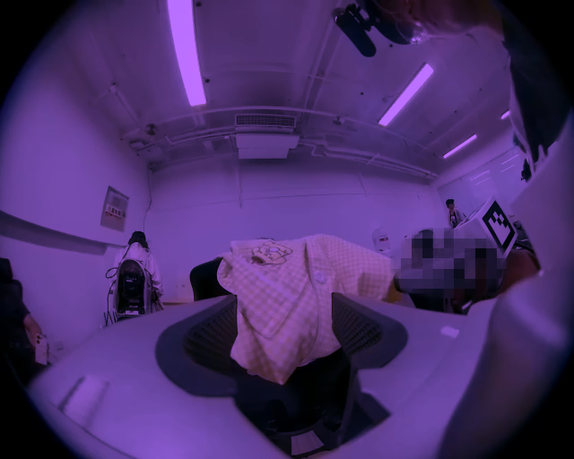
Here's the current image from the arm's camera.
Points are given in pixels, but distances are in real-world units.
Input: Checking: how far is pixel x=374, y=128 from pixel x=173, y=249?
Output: About 4.80 meters.
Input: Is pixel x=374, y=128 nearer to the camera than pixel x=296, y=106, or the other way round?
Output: Pixel x=296, y=106.
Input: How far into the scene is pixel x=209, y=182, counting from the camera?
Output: About 2.18 meters.
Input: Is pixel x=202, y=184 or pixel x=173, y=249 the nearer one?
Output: Pixel x=173, y=249.
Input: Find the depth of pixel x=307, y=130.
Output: About 2.15 meters.
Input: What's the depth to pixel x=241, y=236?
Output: About 2.10 meters.
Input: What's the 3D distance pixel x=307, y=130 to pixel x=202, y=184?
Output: About 2.14 meters.
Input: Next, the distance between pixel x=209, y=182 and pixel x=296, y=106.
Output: About 2.00 meters.
